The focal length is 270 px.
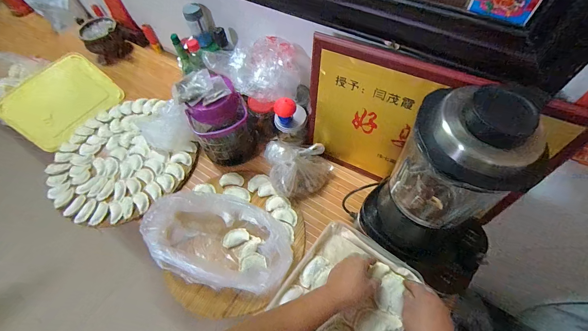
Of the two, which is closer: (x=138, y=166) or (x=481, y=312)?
(x=138, y=166)

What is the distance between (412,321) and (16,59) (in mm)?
1290

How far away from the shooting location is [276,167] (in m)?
0.67

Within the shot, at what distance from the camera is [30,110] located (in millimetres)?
856

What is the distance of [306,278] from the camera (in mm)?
556

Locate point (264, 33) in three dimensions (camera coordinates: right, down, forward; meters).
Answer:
(-0.083, -0.370, 0.757)

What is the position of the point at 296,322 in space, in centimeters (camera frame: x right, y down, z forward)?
(0.4, 24.0, 41.4)

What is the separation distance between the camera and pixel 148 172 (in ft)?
2.61

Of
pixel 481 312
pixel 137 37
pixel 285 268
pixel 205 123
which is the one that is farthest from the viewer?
pixel 137 37

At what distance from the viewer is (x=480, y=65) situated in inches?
17.81

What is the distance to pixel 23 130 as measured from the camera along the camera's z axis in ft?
2.85

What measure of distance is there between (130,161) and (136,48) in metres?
0.60

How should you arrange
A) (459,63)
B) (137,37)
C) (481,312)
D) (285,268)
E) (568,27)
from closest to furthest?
(568,27)
(459,63)
(285,268)
(481,312)
(137,37)

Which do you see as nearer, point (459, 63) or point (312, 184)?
point (459, 63)

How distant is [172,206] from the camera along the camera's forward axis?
24.37 inches

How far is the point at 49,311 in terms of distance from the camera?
1.47 metres

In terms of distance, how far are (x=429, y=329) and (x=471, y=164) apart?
0.25 metres

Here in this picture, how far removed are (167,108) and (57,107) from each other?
457mm

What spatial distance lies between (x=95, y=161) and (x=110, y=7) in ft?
2.32

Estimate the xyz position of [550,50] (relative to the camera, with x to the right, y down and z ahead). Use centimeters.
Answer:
(35.7, -16.0, 37.7)

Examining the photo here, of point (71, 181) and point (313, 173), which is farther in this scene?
point (71, 181)

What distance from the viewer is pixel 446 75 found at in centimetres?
50.3

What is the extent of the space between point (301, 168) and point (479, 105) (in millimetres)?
430
